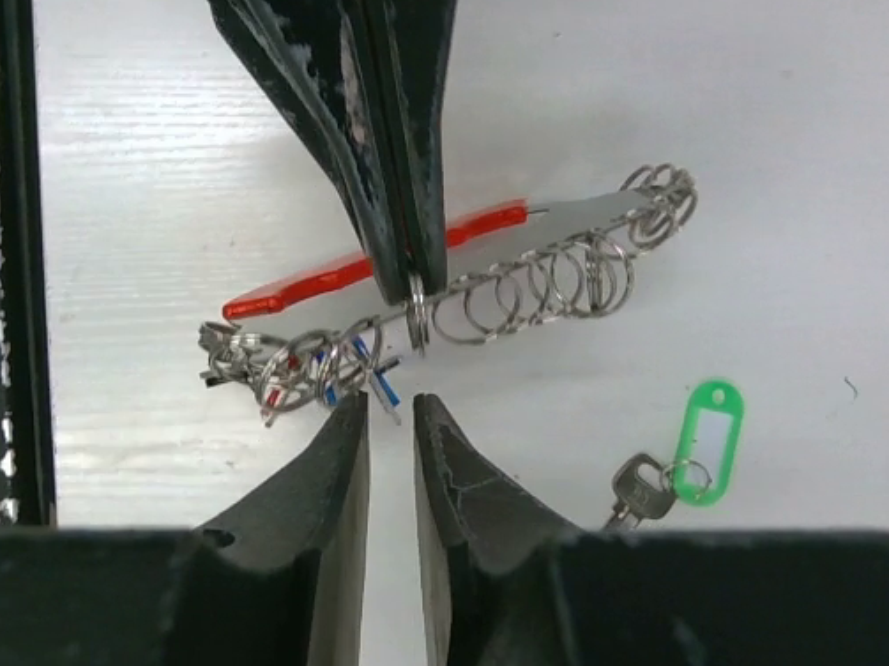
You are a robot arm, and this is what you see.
Tallying items from right to left across the image, does the green-tagged key @ <713, 419> get tallied before the red handle?
A: yes
B: no
Answer: A
Suppose the red handle got nudged directly away from the green-tagged key @ <713, 419>. Would it move to the right or left in the image?
A: left
B: right
Answer: A
If you index the photo as a matrix with rows counted from the top, does the green-tagged key @ <713, 419> sit in a later row than the red handle?
A: no
B: yes
Answer: B
After turning the picture upside down, would the red handle end up nearer the bottom edge than the green-tagged key @ <713, 419>?
A: no
B: yes
Answer: B
